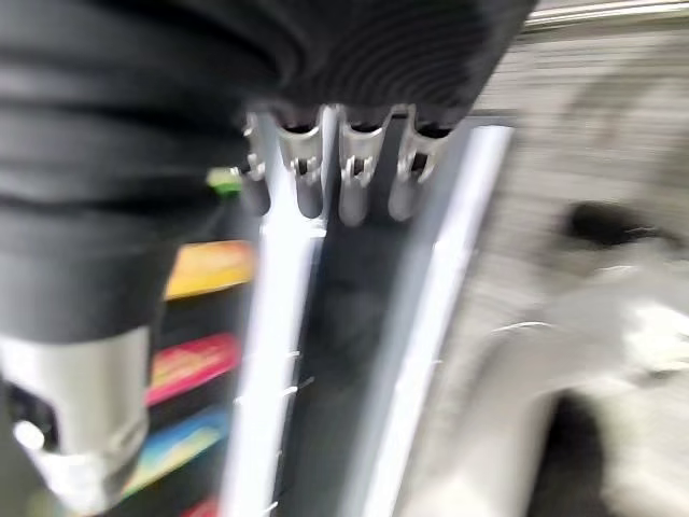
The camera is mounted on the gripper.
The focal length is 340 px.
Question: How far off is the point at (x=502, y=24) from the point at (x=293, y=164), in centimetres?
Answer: approx. 10.5 centimetres

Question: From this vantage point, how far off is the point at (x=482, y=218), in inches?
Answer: approx. 27.3 inches

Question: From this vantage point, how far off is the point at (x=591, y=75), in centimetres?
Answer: approx. 56.1 centimetres

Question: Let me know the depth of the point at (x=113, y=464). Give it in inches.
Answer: approx. 3.2 inches

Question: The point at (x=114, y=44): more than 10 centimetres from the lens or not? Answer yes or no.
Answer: no

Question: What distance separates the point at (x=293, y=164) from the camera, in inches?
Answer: approx. 6.1 inches

